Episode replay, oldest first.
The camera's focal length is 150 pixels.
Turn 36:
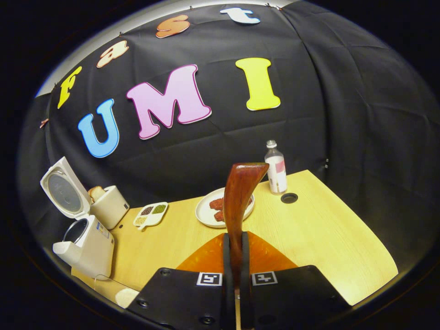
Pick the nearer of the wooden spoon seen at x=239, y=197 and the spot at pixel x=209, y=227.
Closer: the wooden spoon seen at x=239, y=197
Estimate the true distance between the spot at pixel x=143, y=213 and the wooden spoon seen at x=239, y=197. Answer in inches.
I get 25.3 in.
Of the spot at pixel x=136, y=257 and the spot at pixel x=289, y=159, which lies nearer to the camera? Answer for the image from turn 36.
The spot at pixel x=136, y=257 is closer to the camera.
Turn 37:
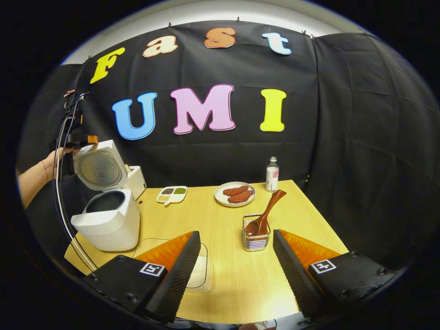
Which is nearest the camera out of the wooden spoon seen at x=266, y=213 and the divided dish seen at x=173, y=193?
The wooden spoon is nearer the lens.
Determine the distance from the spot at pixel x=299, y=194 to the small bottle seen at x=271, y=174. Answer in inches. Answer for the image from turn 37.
About 7.5 in apart.
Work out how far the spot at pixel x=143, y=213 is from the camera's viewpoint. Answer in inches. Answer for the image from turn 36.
Roughly 22.7 in from the viewpoint.
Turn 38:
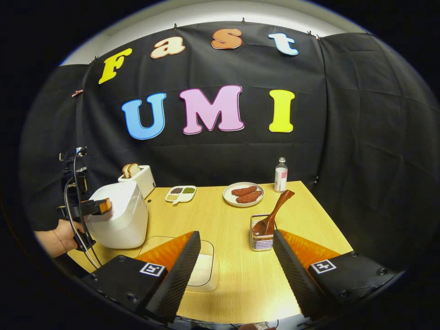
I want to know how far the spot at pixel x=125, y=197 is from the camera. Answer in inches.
Roughly 17.3 in from the viewpoint.
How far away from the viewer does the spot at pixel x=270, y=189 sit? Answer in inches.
About 28.9 in.
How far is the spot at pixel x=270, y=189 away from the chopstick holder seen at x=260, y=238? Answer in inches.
About 16.5 in apart.
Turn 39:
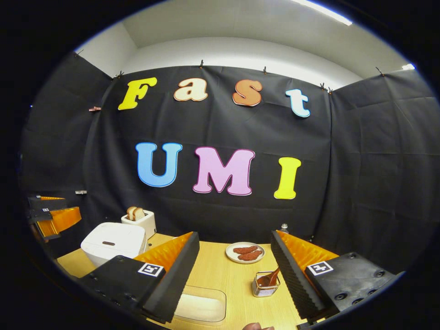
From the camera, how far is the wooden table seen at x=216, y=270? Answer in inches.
19.1 in from the camera.
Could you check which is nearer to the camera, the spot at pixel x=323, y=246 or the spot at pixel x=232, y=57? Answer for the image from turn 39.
The nearer one is the spot at pixel x=323, y=246.
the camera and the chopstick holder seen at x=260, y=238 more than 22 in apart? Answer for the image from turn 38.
no
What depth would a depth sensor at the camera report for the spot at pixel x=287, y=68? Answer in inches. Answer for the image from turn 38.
Somewhere near 27.1 in.
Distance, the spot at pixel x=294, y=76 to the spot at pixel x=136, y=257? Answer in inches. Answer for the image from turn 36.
Estimated: 42.0 in.
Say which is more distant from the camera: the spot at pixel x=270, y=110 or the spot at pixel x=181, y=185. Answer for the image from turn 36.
The spot at pixel x=181, y=185 sits farther back.
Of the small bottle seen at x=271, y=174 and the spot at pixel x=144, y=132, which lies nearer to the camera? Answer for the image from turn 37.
The small bottle seen at x=271, y=174 is in front.
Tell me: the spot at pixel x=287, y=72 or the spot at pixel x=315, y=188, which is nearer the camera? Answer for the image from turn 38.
Looks like the spot at pixel x=287, y=72.
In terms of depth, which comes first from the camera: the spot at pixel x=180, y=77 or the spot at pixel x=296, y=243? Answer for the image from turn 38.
The spot at pixel x=296, y=243, by the look of it.
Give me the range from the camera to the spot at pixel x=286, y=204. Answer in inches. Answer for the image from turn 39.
34.6 in, roughly.
